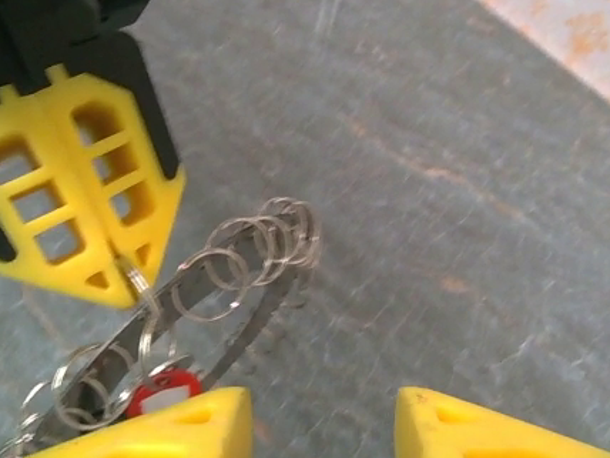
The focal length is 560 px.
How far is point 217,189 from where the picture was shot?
0.405 metres

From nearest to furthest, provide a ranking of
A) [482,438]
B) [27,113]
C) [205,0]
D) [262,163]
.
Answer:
[482,438], [27,113], [262,163], [205,0]

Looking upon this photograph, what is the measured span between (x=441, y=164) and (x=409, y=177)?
0.124ft

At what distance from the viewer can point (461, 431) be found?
7.4cm

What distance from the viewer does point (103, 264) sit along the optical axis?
14.3cm

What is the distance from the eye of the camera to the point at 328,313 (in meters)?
0.357

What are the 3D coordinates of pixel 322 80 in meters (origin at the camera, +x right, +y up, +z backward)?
(0.017, 0.138, -0.514)

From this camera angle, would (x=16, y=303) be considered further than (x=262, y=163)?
No

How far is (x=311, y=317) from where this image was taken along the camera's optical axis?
352 millimetres

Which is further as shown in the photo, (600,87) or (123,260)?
(600,87)

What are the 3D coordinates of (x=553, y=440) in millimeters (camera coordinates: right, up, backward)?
(32, -27, -71)

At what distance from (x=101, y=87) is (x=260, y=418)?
0.223 metres

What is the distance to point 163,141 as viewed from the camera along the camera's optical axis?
0.474ft

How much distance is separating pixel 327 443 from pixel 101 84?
0.236 m

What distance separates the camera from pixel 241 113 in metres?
0.464

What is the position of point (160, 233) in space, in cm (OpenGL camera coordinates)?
(-3.9, -0.1, -15.1)

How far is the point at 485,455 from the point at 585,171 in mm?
498

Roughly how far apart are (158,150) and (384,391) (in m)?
0.233

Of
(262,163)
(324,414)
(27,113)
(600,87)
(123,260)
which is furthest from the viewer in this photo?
(600,87)

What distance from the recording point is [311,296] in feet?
1.188

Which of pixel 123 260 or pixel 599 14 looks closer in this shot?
pixel 123 260

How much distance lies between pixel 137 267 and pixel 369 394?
0.213 m

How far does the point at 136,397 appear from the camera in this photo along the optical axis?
15.8 cm
